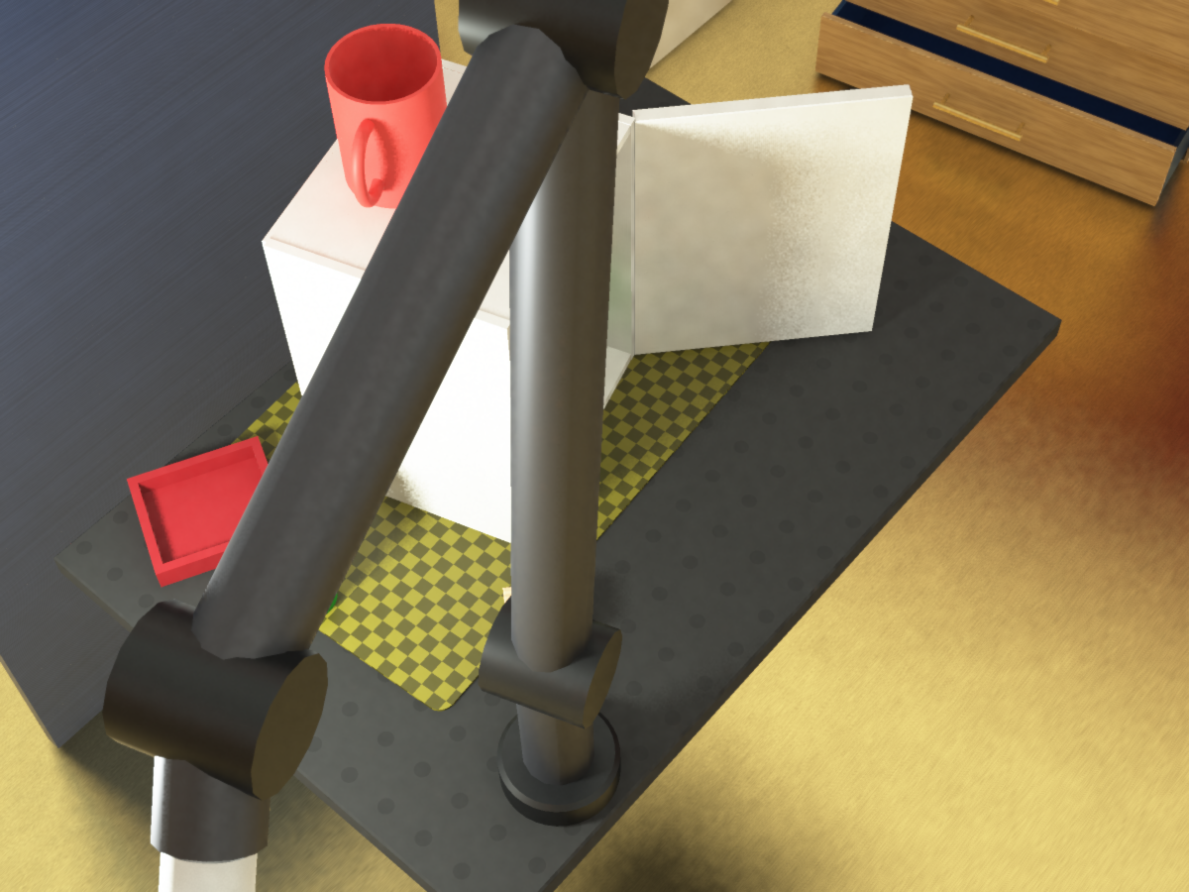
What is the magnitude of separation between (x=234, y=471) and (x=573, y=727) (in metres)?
0.448

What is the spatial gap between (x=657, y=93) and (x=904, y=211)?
1051mm

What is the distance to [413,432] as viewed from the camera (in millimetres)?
823

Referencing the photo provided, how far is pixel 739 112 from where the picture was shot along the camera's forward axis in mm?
1366

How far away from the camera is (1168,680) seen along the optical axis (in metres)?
2.284

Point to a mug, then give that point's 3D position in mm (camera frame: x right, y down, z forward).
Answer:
(384, 127), at (-149, -226, 1244)

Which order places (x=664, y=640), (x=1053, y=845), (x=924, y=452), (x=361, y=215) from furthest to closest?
(x=1053, y=845) > (x=924, y=452) > (x=664, y=640) > (x=361, y=215)

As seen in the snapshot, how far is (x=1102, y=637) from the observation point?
7.618ft

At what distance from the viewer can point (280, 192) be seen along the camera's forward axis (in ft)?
6.524

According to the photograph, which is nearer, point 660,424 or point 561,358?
point 561,358

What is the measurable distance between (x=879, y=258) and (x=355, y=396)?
2.699ft

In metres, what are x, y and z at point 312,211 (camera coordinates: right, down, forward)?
(-0.211, -0.175, 1.313)

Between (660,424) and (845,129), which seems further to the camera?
(660,424)

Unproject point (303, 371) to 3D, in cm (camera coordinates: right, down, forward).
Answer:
(-23.4, -6.0, 141.3)

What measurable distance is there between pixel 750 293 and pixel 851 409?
0.139 meters

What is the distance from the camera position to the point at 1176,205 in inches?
108.65

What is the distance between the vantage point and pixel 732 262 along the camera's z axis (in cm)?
151.0

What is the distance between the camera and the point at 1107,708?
226.3 cm
